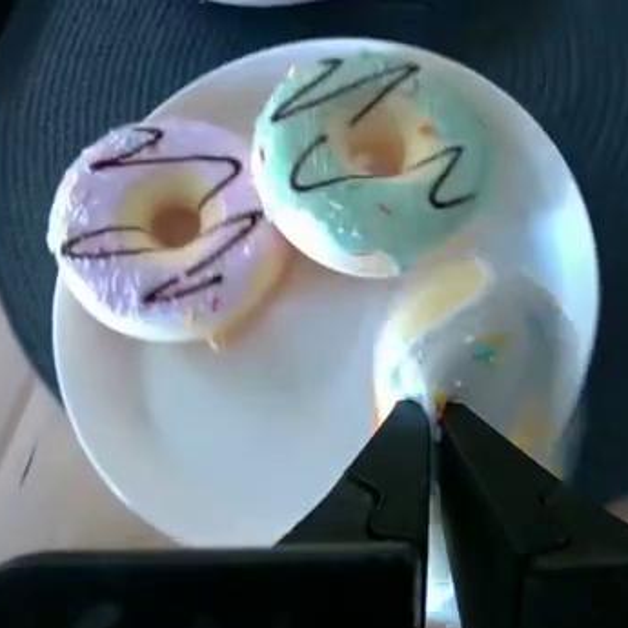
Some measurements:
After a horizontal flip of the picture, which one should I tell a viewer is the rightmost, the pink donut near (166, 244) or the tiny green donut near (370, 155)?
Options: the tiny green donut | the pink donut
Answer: the pink donut
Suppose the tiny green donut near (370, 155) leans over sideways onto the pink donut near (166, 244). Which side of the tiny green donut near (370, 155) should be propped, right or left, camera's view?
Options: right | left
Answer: left
